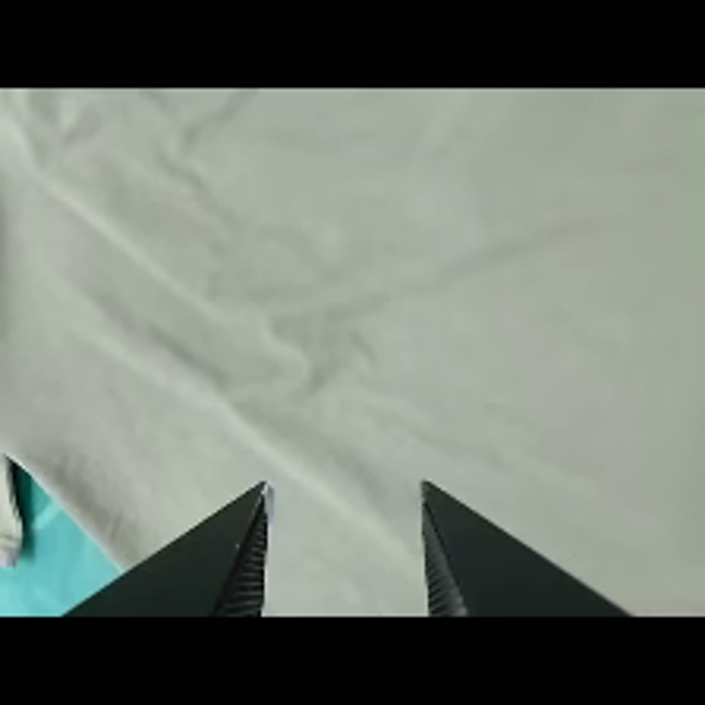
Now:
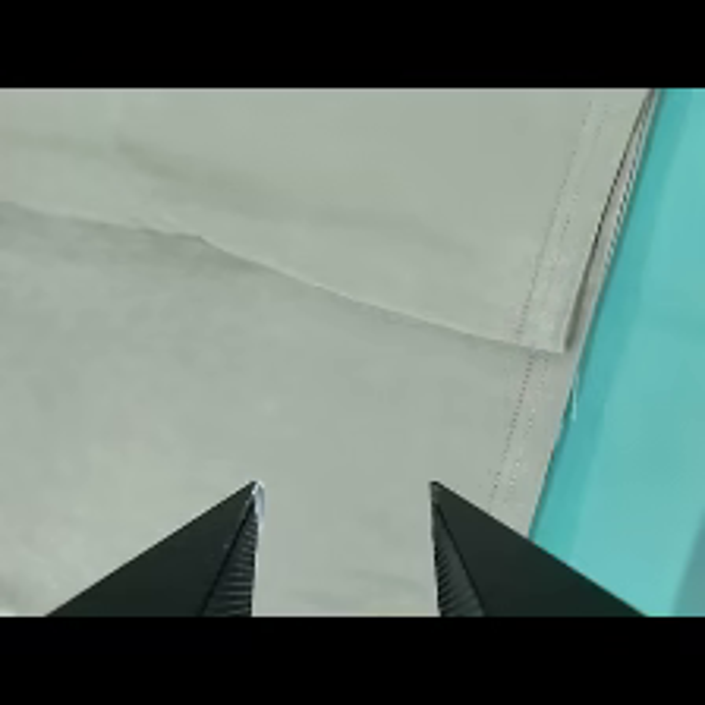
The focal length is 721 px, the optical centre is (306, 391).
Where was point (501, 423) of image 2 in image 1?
out of view
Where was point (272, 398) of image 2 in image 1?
hidden
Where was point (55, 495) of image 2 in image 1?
hidden
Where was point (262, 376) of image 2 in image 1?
hidden
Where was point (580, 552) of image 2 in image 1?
out of view
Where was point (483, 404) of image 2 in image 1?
out of view
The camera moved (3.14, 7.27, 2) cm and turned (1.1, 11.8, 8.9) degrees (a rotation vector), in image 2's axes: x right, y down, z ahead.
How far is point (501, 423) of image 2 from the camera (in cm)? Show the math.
Same point in image 1: out of view, so can't triangulate
Depth by eye ≈ 32.3 cm
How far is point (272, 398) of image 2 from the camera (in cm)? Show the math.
Same point in image 1: hidden, so can't triangulate
Depth by eye ≈ 34.4 cm
